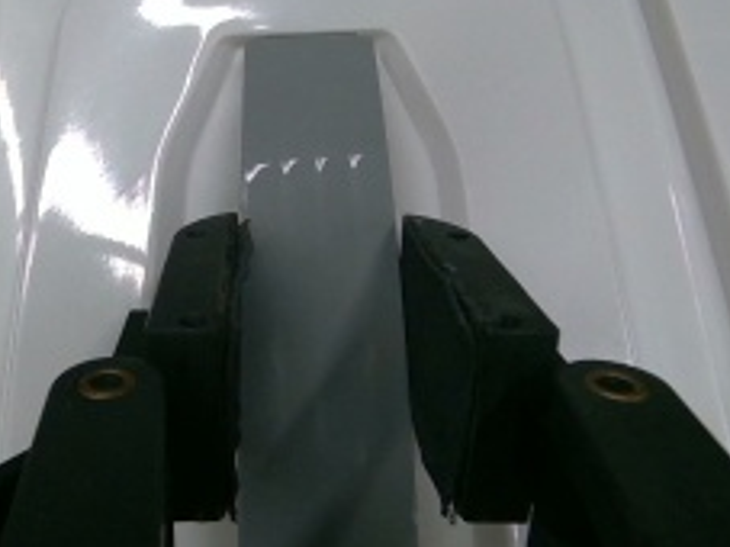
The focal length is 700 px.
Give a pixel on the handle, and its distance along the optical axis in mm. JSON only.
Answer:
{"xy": [316, 178], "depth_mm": 113}

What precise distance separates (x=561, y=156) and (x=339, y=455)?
0.242 ft

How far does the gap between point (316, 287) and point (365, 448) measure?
0.024 metres

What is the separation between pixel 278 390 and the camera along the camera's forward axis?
97mm

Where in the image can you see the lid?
(14, 178)

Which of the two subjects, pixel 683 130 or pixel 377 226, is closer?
pixel 377 226

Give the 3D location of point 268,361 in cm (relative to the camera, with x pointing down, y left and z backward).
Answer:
(1.2, 1.4, -9.8)

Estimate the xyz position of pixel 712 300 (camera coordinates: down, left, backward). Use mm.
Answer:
(4, -56, -123)

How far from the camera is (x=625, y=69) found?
147 millimetres

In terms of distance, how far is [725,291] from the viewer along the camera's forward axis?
0.123m

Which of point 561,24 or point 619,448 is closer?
point 619,448

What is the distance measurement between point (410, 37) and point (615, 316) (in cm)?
6.7

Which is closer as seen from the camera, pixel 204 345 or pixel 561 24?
pixel 204 345

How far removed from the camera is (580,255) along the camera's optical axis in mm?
126

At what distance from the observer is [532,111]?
0.461 ft

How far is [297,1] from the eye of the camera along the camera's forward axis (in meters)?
0.143

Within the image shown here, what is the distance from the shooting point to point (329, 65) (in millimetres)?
124

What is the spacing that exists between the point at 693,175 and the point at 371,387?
75mm

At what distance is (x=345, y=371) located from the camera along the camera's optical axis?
100mm
